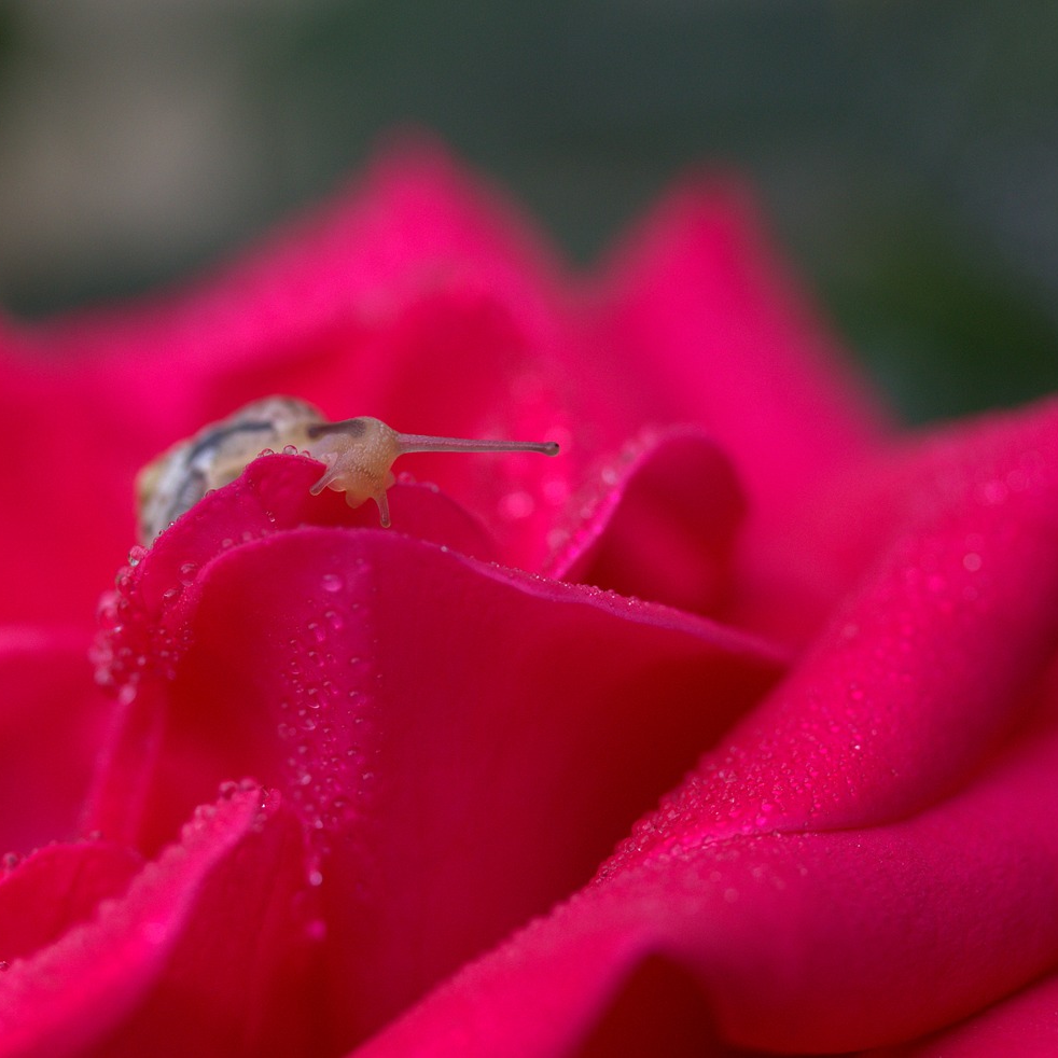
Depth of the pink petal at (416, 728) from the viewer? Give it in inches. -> 3.4 in.
